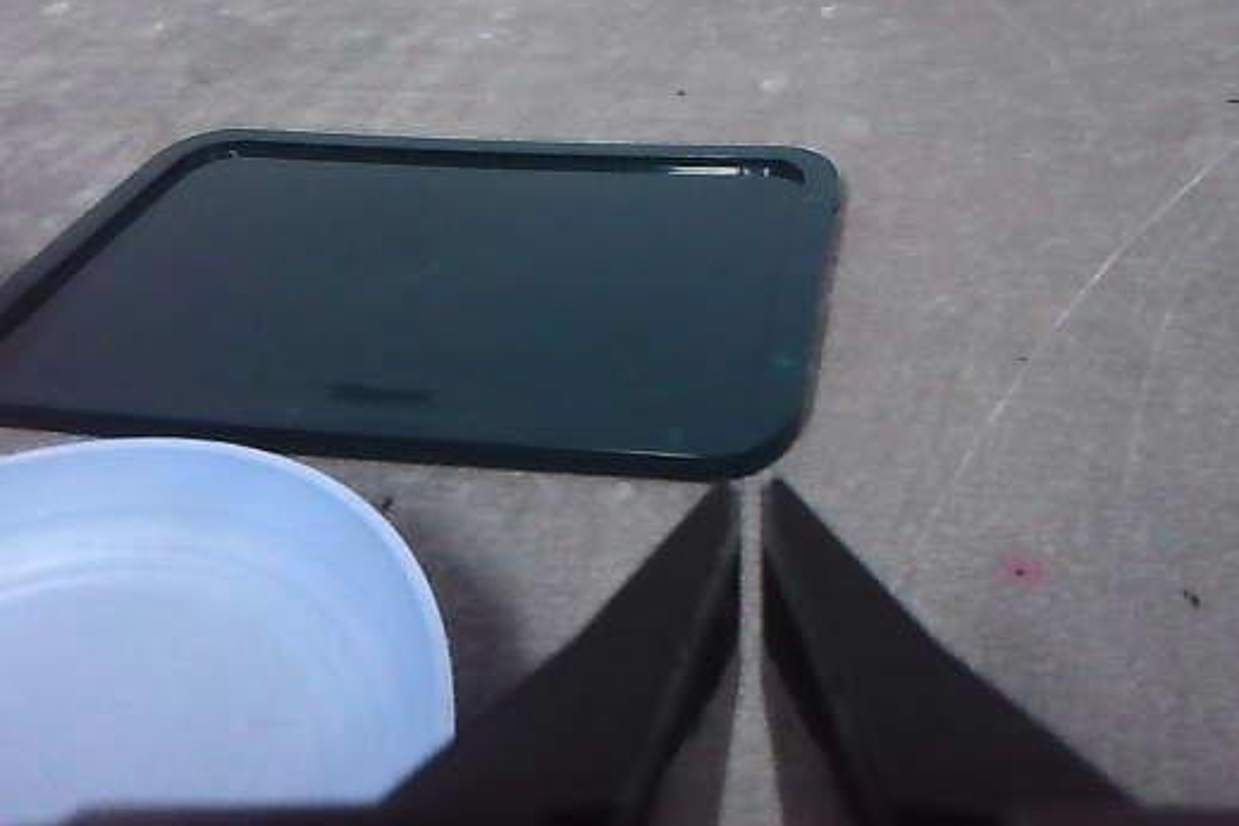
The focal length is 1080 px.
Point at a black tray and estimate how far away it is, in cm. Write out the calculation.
Pixel: (368, 297)
Edges: (20, 270), (818, 317)
Size in the image = √((818 − 20)² + (317 − 270)²) = 799 px
Physical size ≈ 26.5 cm
Depth = focal length × physical size / size in the image = 1080 × 26.5 / 799 = 35.8 cm
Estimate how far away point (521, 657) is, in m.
0.24
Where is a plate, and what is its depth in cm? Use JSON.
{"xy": [204, 626], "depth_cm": 25.2}
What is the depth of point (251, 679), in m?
0.24
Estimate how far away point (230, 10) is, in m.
0.58
